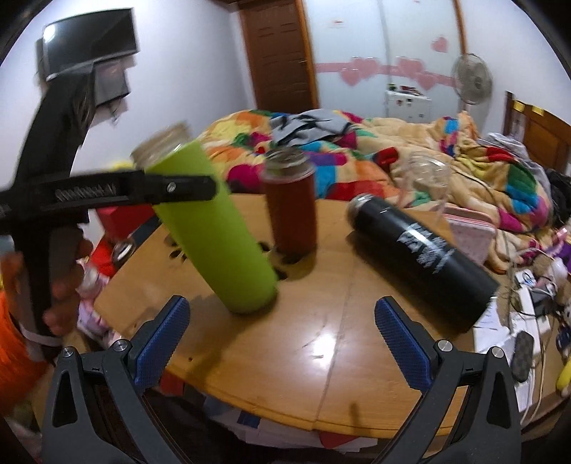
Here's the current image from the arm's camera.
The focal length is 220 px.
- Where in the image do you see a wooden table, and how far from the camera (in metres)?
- (321, 343), 0.193 meters
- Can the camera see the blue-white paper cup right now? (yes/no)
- no
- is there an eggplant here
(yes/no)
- no
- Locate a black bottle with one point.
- (421, 257)
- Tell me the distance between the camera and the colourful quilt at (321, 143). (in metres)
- 0.699 meters
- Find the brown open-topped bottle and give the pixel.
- (291, 203)
